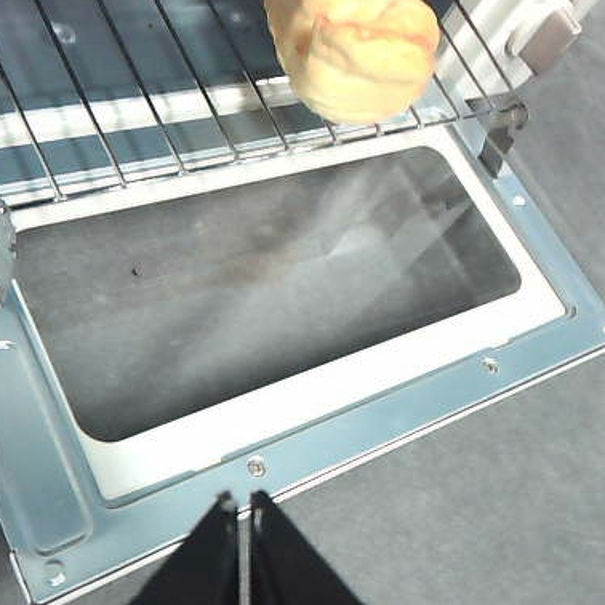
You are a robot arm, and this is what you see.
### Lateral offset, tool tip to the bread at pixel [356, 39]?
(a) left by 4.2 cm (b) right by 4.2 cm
(b)

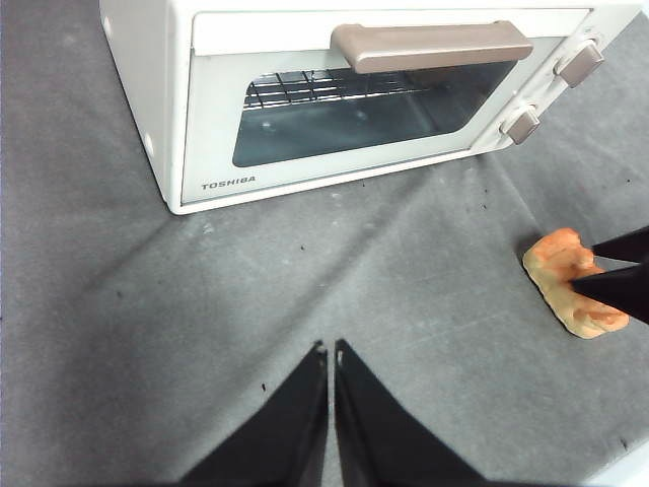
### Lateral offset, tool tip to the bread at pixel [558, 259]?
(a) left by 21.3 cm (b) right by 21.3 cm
(b)

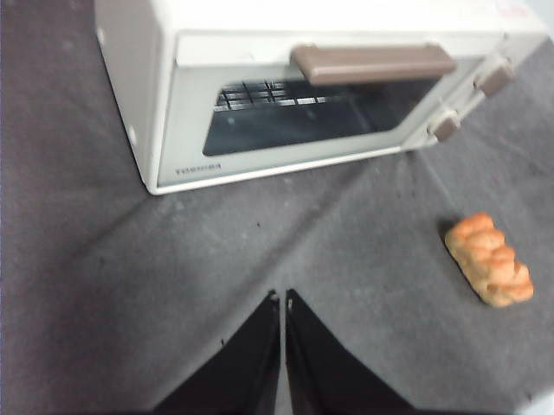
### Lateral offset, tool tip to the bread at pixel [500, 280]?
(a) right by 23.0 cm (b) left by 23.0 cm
(a)

